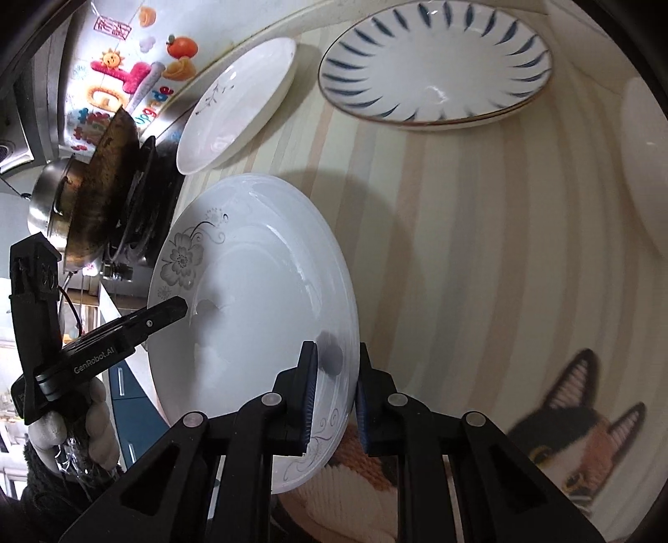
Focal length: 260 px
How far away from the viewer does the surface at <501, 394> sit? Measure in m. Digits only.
0.098
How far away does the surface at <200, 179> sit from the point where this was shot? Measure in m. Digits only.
0.260
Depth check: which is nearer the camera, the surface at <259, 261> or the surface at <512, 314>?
surface at <512, 314>
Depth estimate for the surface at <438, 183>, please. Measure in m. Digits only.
0.125
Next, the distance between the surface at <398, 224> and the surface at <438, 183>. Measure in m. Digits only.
0.033
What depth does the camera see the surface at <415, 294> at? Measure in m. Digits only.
0.127
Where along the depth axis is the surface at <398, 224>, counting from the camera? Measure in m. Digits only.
0.135
